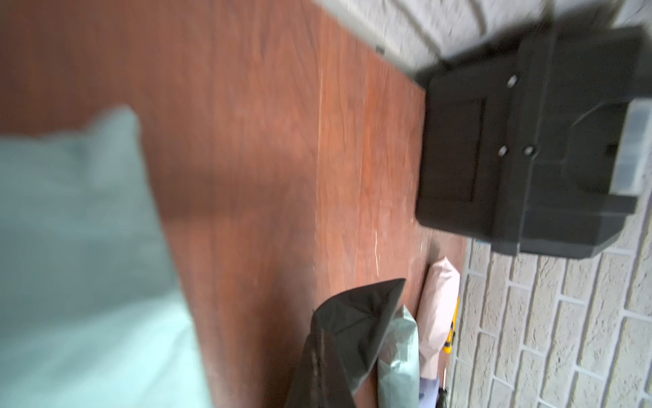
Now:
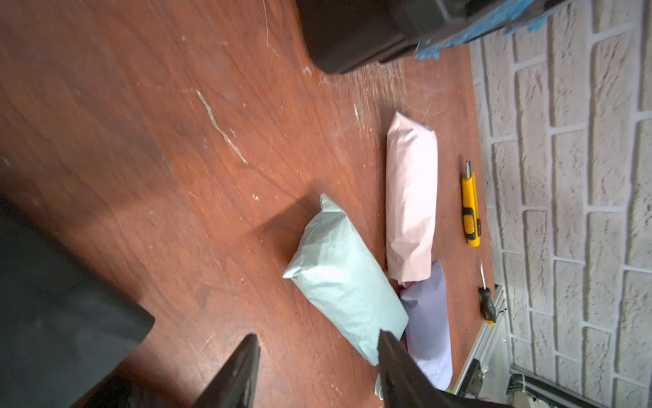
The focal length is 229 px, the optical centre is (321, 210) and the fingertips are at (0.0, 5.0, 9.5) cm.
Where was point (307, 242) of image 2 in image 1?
[397, 340]
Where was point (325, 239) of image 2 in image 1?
[408, 341]
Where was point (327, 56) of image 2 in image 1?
[427, 219]
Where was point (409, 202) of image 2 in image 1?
[437, 319]
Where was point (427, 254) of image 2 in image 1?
[436, 360]
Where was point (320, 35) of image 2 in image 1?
[433, 212]
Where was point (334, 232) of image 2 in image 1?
[412, 337]
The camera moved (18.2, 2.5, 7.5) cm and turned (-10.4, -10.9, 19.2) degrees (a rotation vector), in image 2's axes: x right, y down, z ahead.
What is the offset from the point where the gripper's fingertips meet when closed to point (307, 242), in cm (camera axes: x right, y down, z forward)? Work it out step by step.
Match in image 1: (397, 340)
Lens distortion: small
Without the rotation = (397, 340) rotated by (10.4, 10.9, -19.2) degrees = (475, 261)
Shift in x = 475 - 307 = 168 px
Pixels from centre = 475 - 321 = 154 px
Depth = (focal length * move right - pixels from centre * move ahead) / shift = (229 * 18.2 - 154 * 7.5) / 168 = (4167.8 - 1155) / 168 = 3012.8 / 168 = 17.9 cm
Right of the camera = (x - centre x) * depth / focal length = (307 - 321) * 17.9 / 229 = -1.1 cm
Down from the camera = (y - centre y) * depth / focal length = (242 - 210) * 17.9 / 229 = 2.5 cm
Offset = (right, down, depth) - fingertips = (-1.1, 2.5, 17.9) - (0.0, 5.0, 9.5) = (-1.1, -2.5, 8.4) cm
Is that point where the fingertips would close? no
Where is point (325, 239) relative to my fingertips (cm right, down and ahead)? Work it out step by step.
Match in image 1: (408, 341)
Lens distortion: small
Without the rotation = (408, 341) rotated by (10.4, 10.9, -19.2) degrees = (487, 259)
Shift in x = 487 - 325 = 162 px
Pixels from centre = 487 - 321 = 166 px
Depth = (focal length * move right - pixels from centre * move ahead) / shift = (229 * 18.2 - 166 * 7.5) / 162 = (4167.8 - 1245) / 162 = 2922.8 / 162 = 18.0 cm
Right of the camera = (x - centre x) * depth / focal length = (325 - 321) * 18.0 / 229 = 0.3 cm
Down from the camera = (y - centre y) * depth / focal length = (239 - 210) * 18.0 / 229 = 2.3 cm
Offset = (right, down, depth) - fingertips = (0.3, 2.3, 18.0) - (0.0, 5.0, 9.5) = (0.3, -2.7, 8.5) cm
Is that point where the fingertips would close? no
